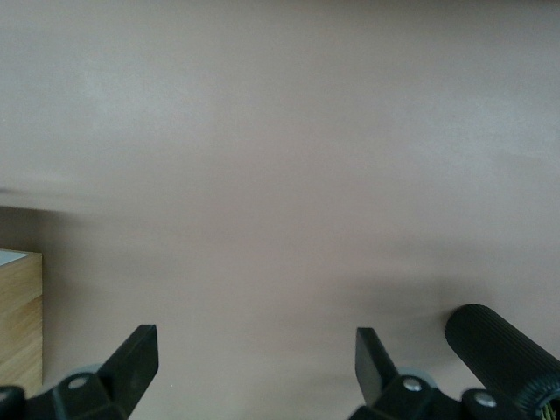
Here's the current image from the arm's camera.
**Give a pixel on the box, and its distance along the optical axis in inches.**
20,315, 20.9in

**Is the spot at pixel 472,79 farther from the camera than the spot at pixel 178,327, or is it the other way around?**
I'd go with the spot at pixel 178,327.

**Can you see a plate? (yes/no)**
no

